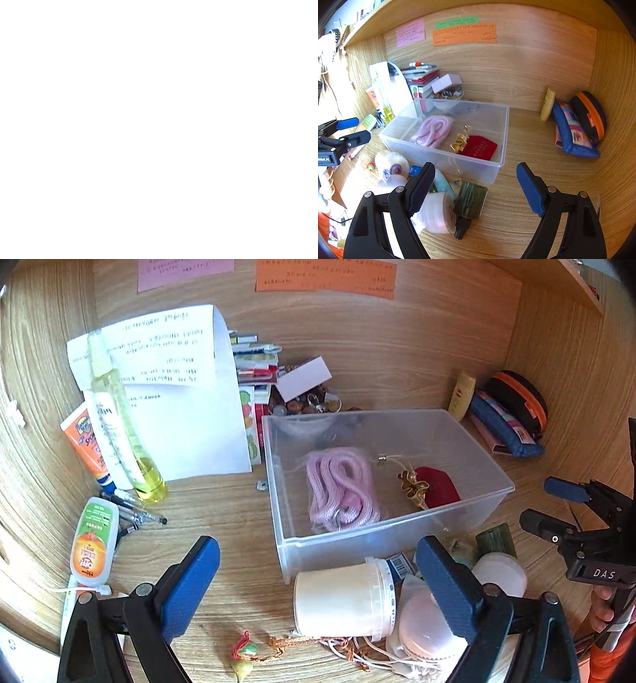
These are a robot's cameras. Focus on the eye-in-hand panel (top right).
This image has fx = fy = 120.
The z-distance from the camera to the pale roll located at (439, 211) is 12.1 centimetres.
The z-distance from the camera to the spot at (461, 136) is 26.8 centimetres.
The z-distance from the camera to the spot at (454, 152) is 24.6 centimetres.
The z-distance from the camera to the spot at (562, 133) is 23.4 centimetres.
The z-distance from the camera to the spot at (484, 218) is 16.5 centimetres.
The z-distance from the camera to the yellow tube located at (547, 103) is 30.3 centimetres.
